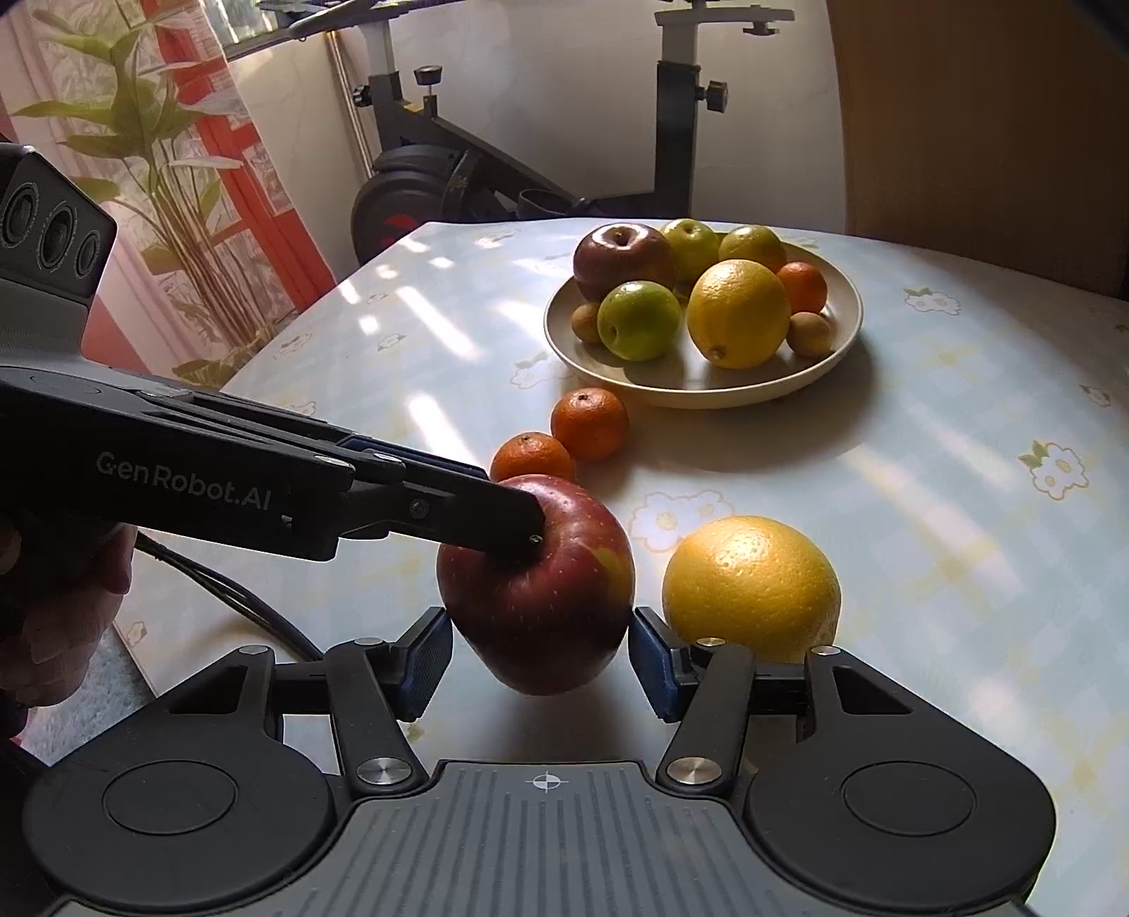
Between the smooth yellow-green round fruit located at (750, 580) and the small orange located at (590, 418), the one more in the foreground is the smooth yellow-green round fruit.
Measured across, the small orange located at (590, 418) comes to 3.7 cm.
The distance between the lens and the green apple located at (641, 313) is 27.2 cm.
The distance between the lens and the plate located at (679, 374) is 28.5 cm.
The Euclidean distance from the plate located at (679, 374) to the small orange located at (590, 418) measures 7.5 cm.
